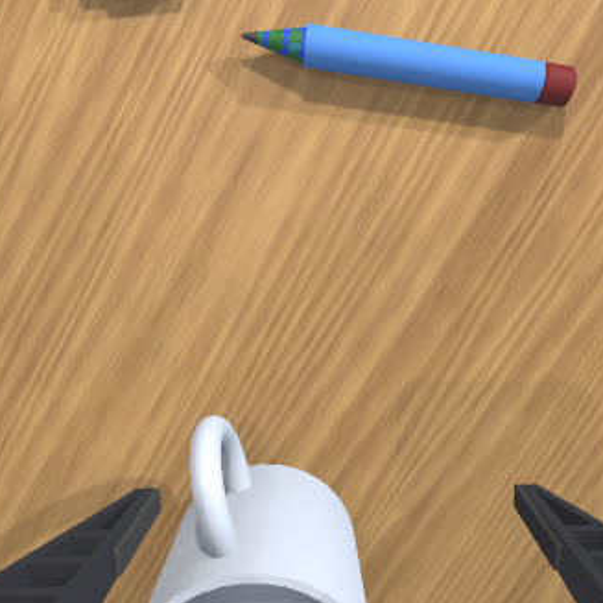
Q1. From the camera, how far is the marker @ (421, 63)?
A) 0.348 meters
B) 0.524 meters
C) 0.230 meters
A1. C

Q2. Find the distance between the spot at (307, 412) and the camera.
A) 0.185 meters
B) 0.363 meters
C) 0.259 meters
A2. C

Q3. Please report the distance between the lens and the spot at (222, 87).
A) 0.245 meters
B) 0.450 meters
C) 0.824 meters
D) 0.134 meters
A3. A

